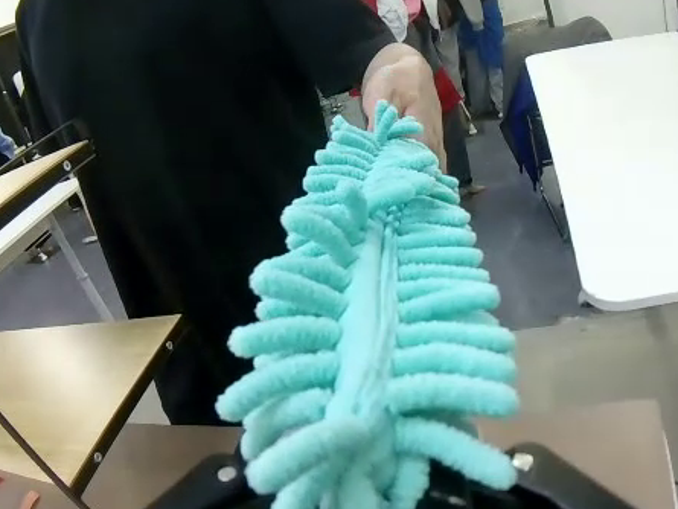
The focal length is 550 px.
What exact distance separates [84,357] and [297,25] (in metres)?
0.40

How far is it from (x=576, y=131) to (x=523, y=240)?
134.5 cm

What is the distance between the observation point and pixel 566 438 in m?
0.42

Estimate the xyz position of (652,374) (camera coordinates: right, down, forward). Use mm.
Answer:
(886, 346, 1357)

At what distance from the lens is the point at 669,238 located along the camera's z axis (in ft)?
1.92

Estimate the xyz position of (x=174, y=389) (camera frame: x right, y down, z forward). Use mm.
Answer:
(-257, 211, 815)

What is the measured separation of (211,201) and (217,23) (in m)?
0.20

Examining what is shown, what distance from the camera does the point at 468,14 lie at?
2.96m

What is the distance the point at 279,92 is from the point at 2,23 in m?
7.19

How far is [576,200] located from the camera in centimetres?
73.2

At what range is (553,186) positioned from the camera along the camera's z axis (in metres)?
2.48

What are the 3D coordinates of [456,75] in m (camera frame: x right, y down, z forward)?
(0.714, -1.093, 3.179)

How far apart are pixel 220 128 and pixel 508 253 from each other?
5.843 ft

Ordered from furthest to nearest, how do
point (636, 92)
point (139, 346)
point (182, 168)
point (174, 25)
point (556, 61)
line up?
point (556, 61)
point (636, 92)
point (182, 168)
point (174, 25)
point (139, 346)

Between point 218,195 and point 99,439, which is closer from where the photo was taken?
point 99,439

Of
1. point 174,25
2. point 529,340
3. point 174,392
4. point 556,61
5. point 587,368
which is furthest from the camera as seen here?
point 529,340

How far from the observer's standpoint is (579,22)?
2051 millimetres

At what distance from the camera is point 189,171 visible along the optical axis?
0.61 metres

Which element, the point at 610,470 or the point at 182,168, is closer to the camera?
the point at 610,470

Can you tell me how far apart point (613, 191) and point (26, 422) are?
771mm

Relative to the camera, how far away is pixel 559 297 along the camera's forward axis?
1.83 meters

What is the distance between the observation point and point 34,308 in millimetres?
3227

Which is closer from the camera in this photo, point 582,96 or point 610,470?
point 610,470
